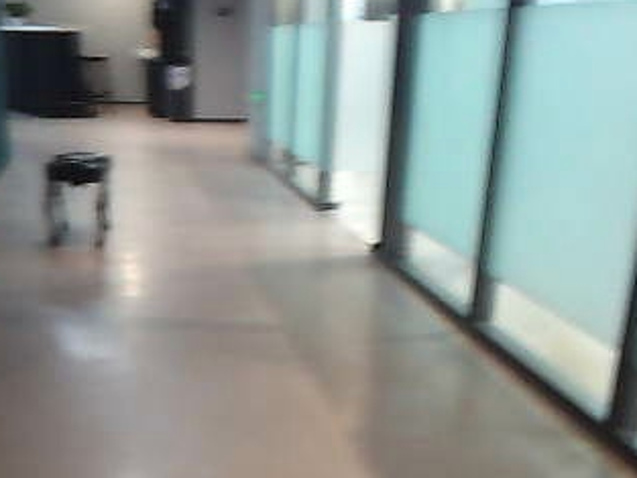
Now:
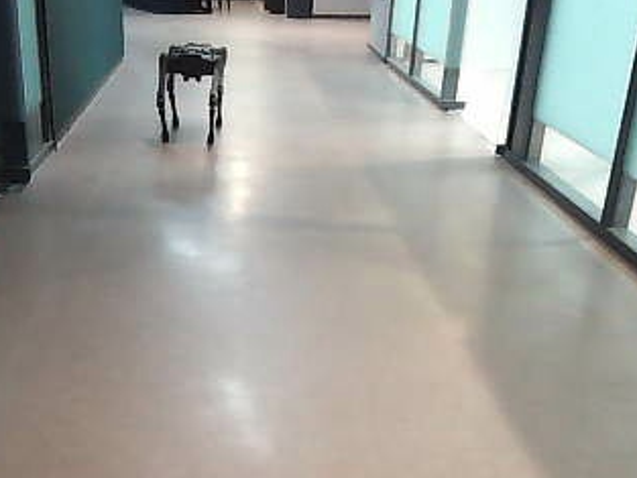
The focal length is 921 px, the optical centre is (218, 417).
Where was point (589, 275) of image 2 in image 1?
[460, 368]
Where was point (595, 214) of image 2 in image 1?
[461, 310]
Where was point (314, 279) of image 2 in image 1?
[204, 379]
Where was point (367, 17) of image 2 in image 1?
[245, 121]
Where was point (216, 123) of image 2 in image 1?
[103, 226]
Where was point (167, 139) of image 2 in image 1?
[55, 242]
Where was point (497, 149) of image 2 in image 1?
[371, 248]
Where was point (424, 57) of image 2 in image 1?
[299, 161]
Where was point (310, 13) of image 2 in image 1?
[191, 117]
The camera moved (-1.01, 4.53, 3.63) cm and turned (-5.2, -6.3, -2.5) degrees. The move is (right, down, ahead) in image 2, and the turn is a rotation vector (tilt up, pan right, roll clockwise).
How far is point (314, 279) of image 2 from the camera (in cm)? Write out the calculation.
Same point in image 1: (204, 379)
Lens distortion: small
Corrected for the turn = (204, 379) rotated by (5.2, 6.3, 2.5) degrees = (309, 296)
Shift in y = 296 - 279 = 17 px
Pixels from centre = 296 - 417 = -121 px
Depth = (focal length × move down - pixels from centre × move ahead) / shift = (921 × 4.53 - (-121) × 3.63) / 17 = (4172.13 - (-439.23)) / 17 = 4611.36 / 17 = 271.3 cm
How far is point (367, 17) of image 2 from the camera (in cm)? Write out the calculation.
Same point in image 1: (245, 121)
Lens distortion: small
Corrected for the turn = (245, 121) rotated by (5.2, 6.3, 2.5) degrees = (365, 26)
Shift in y = 26 - 17 = 9 px, too small to triangulate
Depth by eye ≈ 656.1 cm
